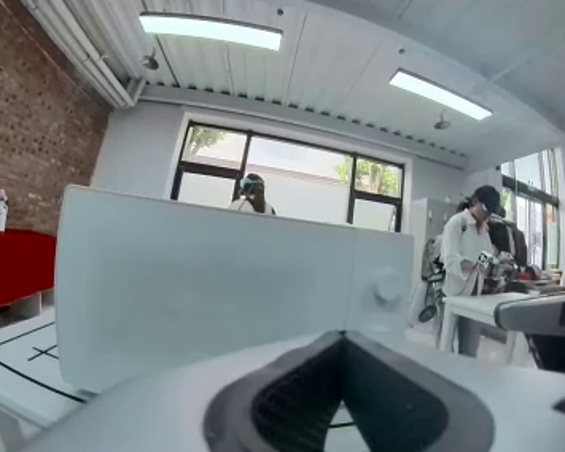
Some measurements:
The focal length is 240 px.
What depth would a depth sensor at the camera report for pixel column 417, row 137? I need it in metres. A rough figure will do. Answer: 3.3 metres
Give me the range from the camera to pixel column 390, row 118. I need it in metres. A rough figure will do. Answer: 2.9 metres
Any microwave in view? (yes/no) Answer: Yes
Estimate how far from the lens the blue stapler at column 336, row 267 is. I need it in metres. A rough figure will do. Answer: Can't see any blue stapler
